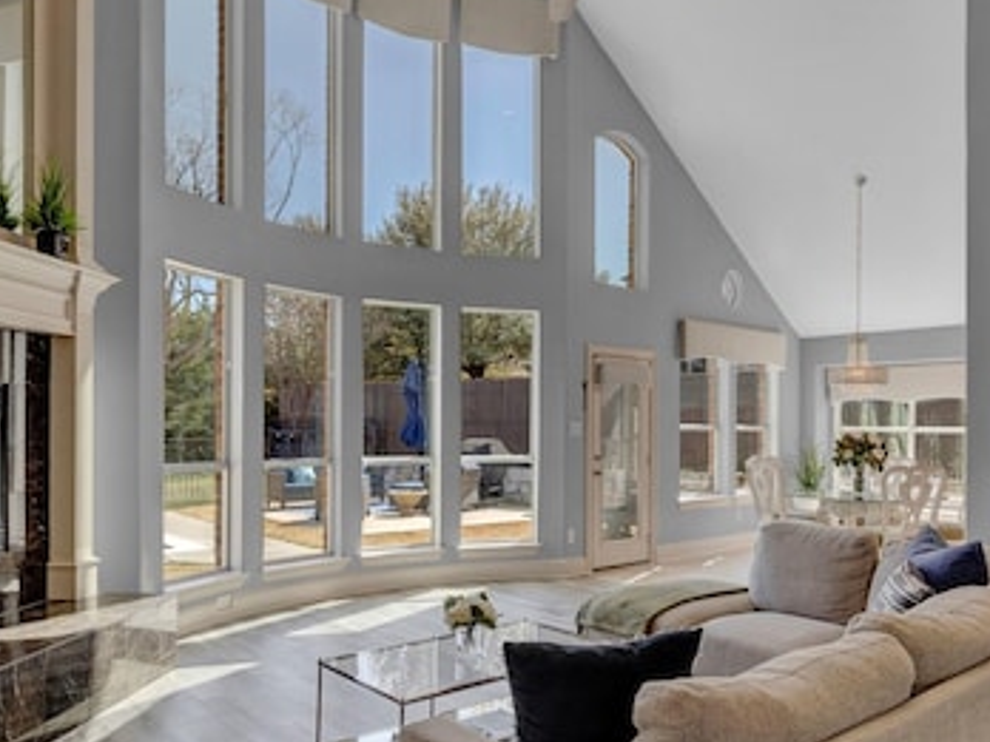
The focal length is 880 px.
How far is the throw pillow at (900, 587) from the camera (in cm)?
319.9
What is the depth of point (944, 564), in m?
3.16
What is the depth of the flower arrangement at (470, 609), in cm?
364.3
